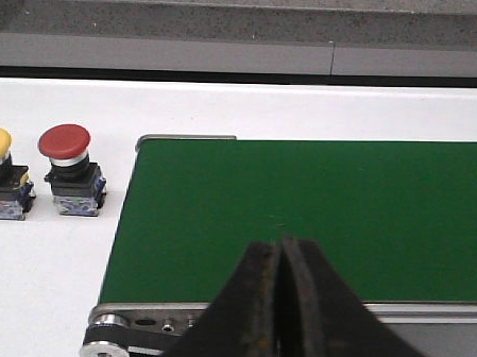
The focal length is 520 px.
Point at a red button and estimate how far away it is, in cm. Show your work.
Pixel: (67, 140)
Edges: (38, 141), (89, 141)
Size in pixels = 89 - 38 = 51 px
True size: about 3.8 cm
Depth = focal length * true size / size in pixels = 520 * 3.8 / 51 = 38.7 cm
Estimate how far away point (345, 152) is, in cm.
41.5
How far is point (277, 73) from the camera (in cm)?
60.2
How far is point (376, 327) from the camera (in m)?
0.078
